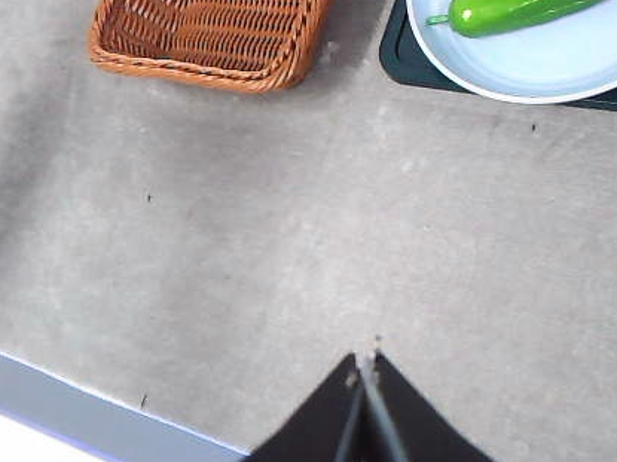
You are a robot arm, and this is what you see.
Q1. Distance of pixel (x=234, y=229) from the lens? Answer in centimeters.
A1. 50.2 centimeters.

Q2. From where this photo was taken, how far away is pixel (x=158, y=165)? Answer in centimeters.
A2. 55.3 centimeters.

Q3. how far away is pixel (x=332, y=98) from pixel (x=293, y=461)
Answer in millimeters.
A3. 429 millimeters.

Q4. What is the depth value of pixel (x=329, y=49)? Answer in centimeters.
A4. 51.1 centimeters.

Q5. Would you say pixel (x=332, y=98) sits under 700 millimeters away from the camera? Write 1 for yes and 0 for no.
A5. 1

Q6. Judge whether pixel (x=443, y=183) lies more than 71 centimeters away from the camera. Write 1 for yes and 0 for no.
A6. 0

